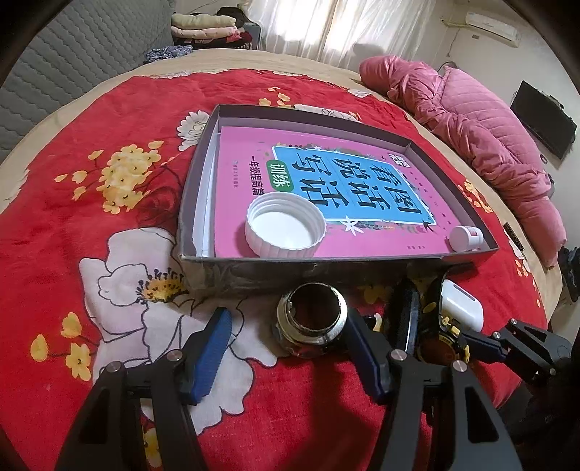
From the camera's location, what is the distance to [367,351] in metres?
0.080

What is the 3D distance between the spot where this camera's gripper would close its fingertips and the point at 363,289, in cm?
5.7

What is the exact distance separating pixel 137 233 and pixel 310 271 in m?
0.113

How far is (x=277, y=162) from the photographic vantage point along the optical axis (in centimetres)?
20.2

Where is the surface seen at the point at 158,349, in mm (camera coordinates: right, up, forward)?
(-60, -44, 84)

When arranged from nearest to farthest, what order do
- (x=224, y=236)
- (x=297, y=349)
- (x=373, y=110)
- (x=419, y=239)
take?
(x=297, y=349), (x=224, y=236), (x=419, y=239), (x=373, y=110)

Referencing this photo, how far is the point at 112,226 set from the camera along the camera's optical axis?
0.400ft

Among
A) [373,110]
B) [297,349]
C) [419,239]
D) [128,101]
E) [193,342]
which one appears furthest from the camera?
[373,110]

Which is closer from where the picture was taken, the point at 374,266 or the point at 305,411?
the point at 305,411

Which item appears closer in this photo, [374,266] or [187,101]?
[374,266]

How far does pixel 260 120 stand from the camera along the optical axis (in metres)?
0.240

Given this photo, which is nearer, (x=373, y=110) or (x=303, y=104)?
(x=303, y=104)

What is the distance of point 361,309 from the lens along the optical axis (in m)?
0.141

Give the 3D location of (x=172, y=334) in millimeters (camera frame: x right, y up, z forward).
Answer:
(-54, -38, 90)

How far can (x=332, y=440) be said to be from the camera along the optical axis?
0.083 meters

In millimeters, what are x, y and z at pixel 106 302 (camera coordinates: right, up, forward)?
(-92, -25, 84)

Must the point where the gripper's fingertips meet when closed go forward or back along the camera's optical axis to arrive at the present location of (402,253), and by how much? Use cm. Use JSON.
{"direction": "forward", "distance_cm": 3.5}

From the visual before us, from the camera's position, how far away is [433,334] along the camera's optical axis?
115 mm

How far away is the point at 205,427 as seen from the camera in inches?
2.88

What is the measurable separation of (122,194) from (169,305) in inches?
4.87

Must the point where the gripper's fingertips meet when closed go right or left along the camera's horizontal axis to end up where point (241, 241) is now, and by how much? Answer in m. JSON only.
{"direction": "left", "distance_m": 0.029}

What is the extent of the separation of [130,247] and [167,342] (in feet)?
0.216

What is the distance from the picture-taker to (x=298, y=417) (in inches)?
3.51

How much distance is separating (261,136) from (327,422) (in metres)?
0.270

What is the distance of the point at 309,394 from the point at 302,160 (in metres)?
0.205

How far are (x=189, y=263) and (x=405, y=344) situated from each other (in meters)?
0.129

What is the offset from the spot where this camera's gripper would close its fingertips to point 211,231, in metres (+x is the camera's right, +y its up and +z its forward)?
(-0.049, 0.049, 0.007)
